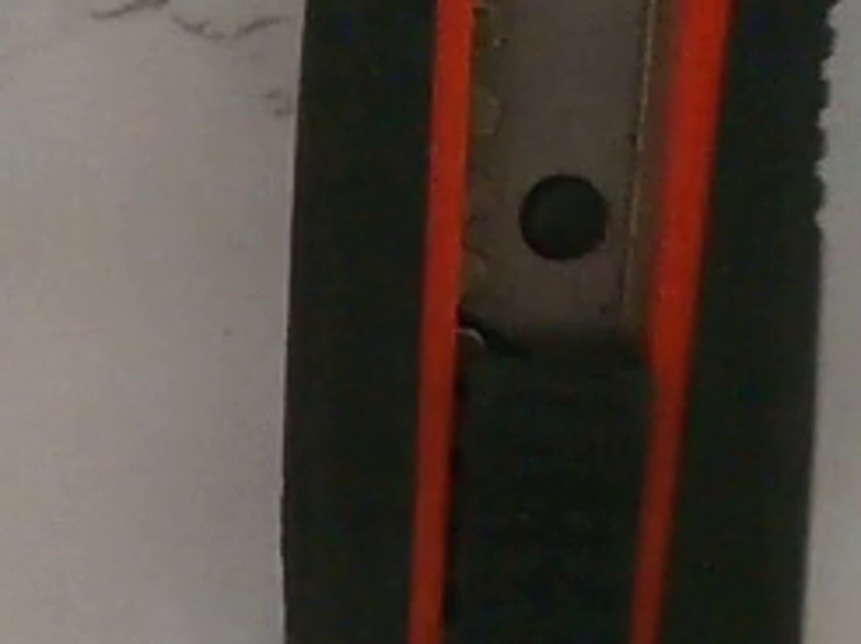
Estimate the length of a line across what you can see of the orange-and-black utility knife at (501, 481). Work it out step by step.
Real size ≈ 3.3 cm
Endpoints: (285, 462), (808, 509)
Size in the image = √((808 − 285)² + (509 − 462)²) = 525 px
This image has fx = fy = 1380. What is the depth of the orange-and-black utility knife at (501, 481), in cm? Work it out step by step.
Depth = focal length × real size / size in the image = 1380 × 3.3 / 525 = 8.7 cm
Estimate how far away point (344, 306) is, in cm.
8.3
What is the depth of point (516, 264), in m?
0.093
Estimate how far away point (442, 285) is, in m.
0.083
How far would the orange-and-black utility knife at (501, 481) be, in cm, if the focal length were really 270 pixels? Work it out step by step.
Depth = focal length × real size / size in the image = 270 × 3.3 / 525 = 1.7 cm
